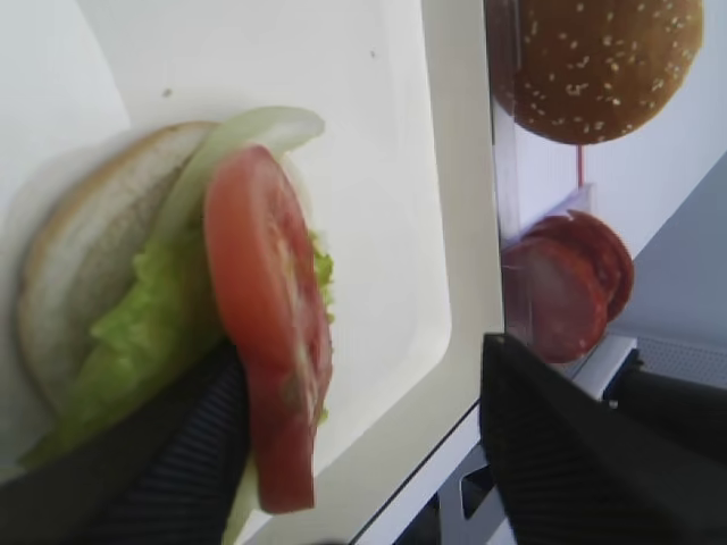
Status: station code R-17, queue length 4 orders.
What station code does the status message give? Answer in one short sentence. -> The station code is R-17.
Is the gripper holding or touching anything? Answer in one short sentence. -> Its fingers are apart and don't seem to be gripping anything, though the left one may be touching a tomato slice.
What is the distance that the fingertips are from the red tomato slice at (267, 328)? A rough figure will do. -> The gap from the gripper tips to the red tomato slice at (267, 328) is around 3 centimeters.
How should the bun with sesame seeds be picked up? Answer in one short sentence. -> Hold it lightly by its sides so that the soft bread isn't squashed.
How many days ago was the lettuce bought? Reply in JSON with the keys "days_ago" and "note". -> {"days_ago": null, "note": "The photo can't show when the lettuce was bought."}
